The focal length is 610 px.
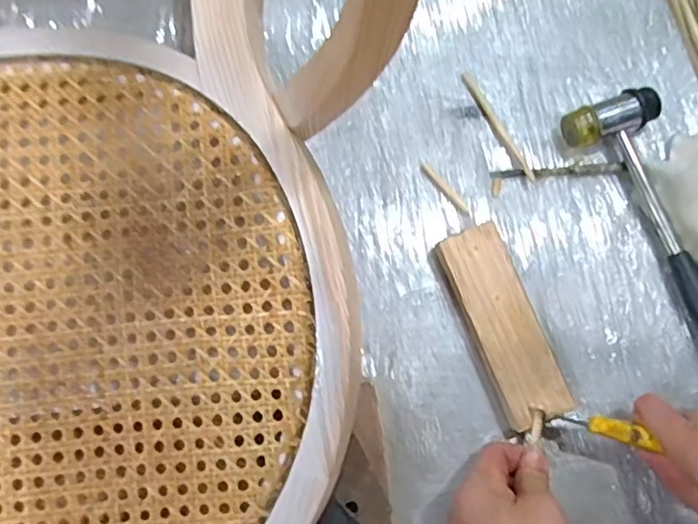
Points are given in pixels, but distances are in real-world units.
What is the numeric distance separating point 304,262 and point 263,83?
4.94 inches

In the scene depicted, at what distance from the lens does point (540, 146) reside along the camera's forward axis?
1.793ft

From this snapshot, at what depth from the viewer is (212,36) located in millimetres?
422

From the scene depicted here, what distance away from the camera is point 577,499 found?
48.5 cm

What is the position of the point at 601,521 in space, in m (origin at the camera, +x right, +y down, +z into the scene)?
(0.198, 0.202, 0.483)

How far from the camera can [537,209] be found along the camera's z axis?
1.741 ft

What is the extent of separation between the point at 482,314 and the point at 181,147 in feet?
0.856

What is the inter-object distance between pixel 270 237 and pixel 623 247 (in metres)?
0.314

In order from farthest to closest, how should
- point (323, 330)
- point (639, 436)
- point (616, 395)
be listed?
point (616, 395)
point (639, 436)
point (323, 330)

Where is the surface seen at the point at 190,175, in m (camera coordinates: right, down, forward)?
(-0.107, -0.058, 0.415)

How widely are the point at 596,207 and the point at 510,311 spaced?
0.431ft

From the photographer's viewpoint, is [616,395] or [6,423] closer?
[6,423]

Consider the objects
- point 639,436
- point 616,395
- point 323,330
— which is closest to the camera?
point 323,330

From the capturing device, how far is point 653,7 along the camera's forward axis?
57.3 cm

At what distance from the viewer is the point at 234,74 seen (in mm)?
418

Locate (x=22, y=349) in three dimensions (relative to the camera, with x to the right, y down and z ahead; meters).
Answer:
(-0.215, 0.057, 0.414)

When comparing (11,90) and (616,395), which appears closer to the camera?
(11,90)

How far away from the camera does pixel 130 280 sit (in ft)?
1.364

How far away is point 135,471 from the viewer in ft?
1.341

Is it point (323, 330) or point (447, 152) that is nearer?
point (323, 330)

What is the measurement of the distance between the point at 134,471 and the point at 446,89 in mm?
401

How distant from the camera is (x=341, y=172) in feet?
1.765

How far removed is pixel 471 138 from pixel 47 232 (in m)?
0.351
